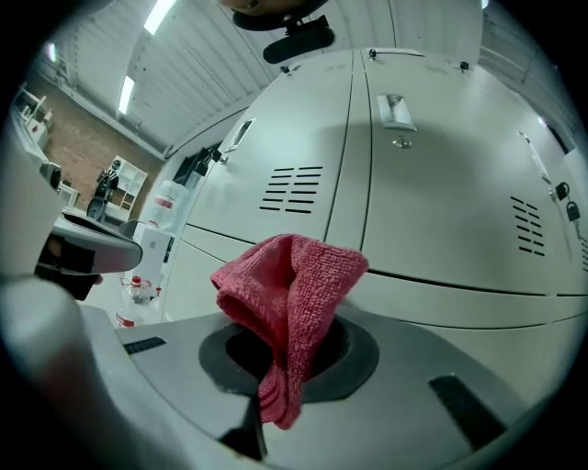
The range offset of the spot at pixel <205, 205> beyond the spot at pixel <407, 318> is 14.3 centimetres.
Along the camera's viewing axis, the spot at pixel <243, 189> is 18.7 centimetres out.
Relative to the camera, the spot at pixel <244, 190> sits at a depth of 18.5 centimetres.
Seen from the camera, the spot at pixel <395, 296> lies at a depth of 8.4 centimetres.
The spot at pixel <244, 190> and the spot at pixel <395, 296> sit about 20.6 centimetres from each other.
